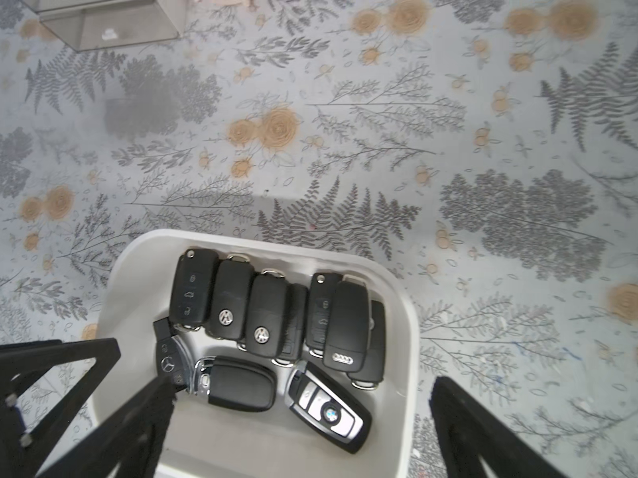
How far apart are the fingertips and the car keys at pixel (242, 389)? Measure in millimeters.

174 millimeters

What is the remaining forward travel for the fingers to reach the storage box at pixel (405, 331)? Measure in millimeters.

78 millimeters

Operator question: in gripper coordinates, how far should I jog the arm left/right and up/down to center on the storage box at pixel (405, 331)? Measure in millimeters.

72 millimeters right, 49 millimeters down

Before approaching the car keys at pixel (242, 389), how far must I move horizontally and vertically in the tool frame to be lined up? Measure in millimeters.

55 millimeters left, 134 millimeters down

